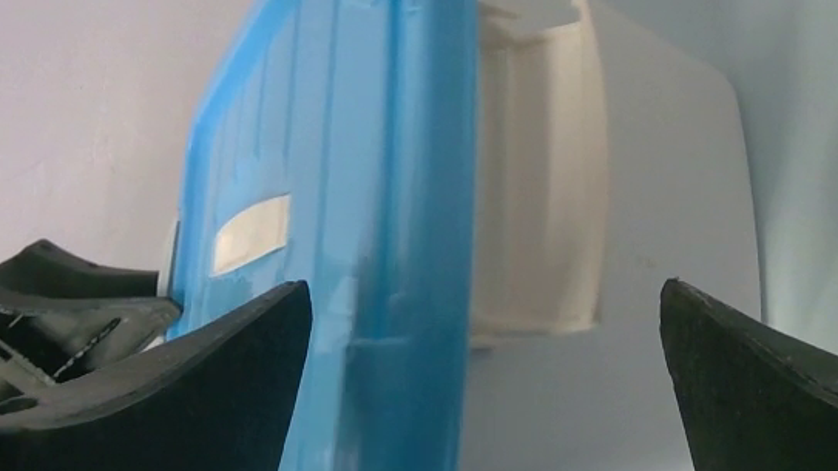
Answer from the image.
1. Is the blue lid less than 5 cm from where the fingers end? Yes or no?
no
